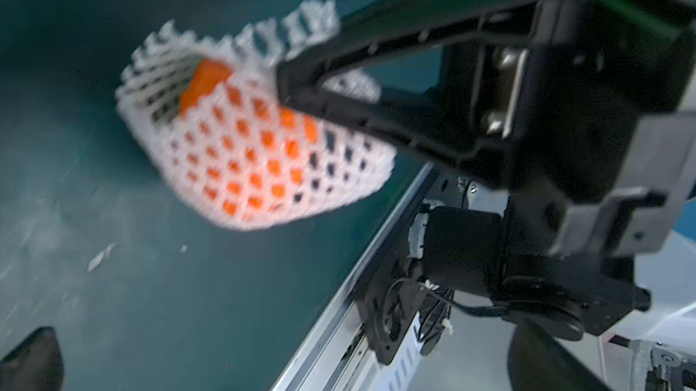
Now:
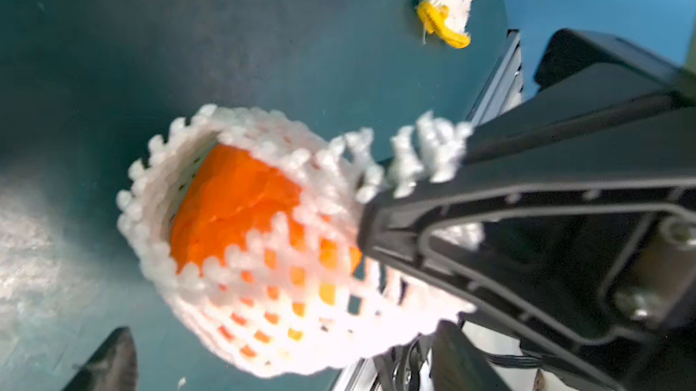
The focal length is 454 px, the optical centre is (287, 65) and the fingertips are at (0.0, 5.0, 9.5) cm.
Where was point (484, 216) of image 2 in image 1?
[357, 66]
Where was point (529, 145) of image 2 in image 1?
[387, 10]
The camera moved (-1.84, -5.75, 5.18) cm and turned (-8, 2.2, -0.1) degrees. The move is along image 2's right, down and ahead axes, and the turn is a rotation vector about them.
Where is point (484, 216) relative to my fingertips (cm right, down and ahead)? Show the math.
Same point in image 1: (357, 66)
Lens distortion: small
With the camera's turn undone = (357, 66) rotated by (8, -2.2, 0.1) degrees = (340, 2)
Parallax in y = 2 − 216 = -214 px
Pixels from centre = 2 − 65 = -63 px
Depth = (focal length × move down − pixels from centre × move ahead) ÷ parallax = (454 × (-5.75) − (-63) × 5.18) ÷ (-214) = (-2610.5 − (-326.34)) ÷ (-214) = -2284.16 ÷ (-214) = 10.7 cm
Right of the camera ≈ 4.7 cm
Down from the camera ≈ 3.3 cm
Offset = (right, down, depth) − fingertips = (4.7, 3.3, 10.7) − (0.0, 5.0, 9.5) = (4.7, -1.7, 1.2) cm
Between the fingers? no
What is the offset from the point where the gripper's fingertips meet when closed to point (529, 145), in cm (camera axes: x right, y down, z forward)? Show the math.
Same point in image 1: (387, 10)
Lens distortion: small
With the camera's turn undone = (387, 10) rotated by (8, -2.2, 0.1) degrees = (371, -55)
Parallax in y = -55 − 145 = -200 px
Pixels from centre = -55 − 65 = -120 px
Depth = (focal length × move down − pixels from centre × move ahead) ÷ parallax = (454 × (-5.75) − (-120) × 5.18) ÷ (-200) = (-2610.5 − (-621.6)) ÷ (-200) = -1988.9 ÷ (-200) = 9.9 cm
Right of the camera ≈ 5.3 cm
Down from the camera ≈ 1.6 cm
Offset = (right, down, depth) − fingertips = (5.3, 1.6, 9.9) − (0.0, 5.0, 9.5) = (5.3, -3.4, 0.4) cm
Between the fingers? no
